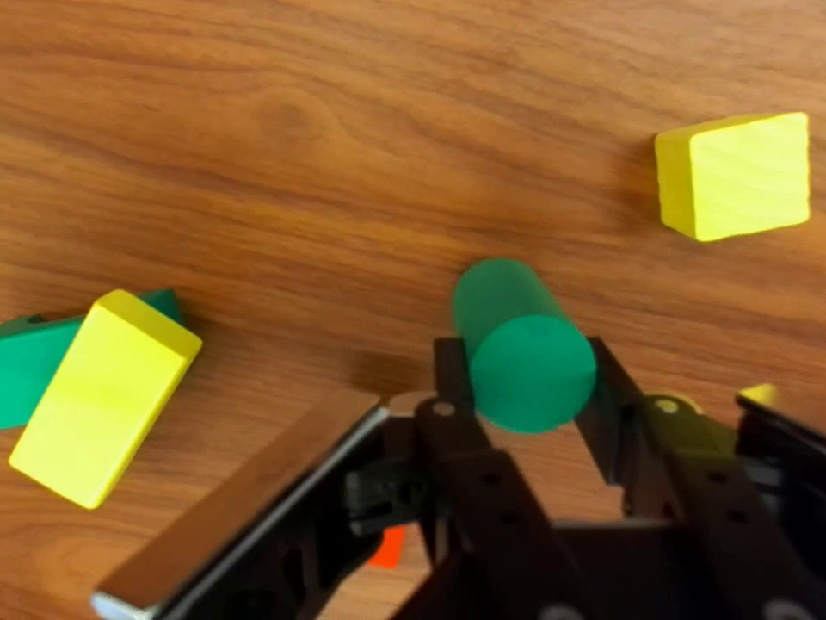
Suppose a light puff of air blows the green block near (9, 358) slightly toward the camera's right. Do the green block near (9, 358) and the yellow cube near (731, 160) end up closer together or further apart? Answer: closer together
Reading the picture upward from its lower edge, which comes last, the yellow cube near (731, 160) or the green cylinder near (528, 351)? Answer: the yellow cube
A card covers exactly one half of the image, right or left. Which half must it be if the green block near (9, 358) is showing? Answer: right
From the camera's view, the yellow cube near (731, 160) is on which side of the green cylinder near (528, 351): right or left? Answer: right
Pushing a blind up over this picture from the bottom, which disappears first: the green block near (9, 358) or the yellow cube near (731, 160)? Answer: the green block
